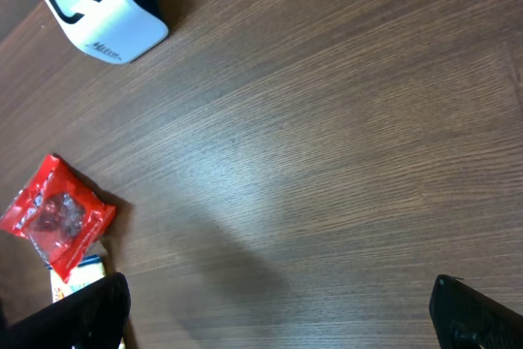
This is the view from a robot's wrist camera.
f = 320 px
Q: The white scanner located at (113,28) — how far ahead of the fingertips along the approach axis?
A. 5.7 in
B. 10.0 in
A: B. 10.0 in
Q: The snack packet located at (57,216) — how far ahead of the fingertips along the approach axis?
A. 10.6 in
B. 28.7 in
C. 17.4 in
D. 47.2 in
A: A. 10.6 in
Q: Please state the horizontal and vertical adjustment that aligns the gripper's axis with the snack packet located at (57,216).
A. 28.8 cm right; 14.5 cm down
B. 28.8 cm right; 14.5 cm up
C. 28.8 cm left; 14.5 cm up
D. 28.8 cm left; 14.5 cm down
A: D. 28.8 cm left; 14.5 cm down
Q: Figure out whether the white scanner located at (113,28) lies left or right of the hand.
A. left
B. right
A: A. left
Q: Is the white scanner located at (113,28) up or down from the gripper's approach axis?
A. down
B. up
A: B. up
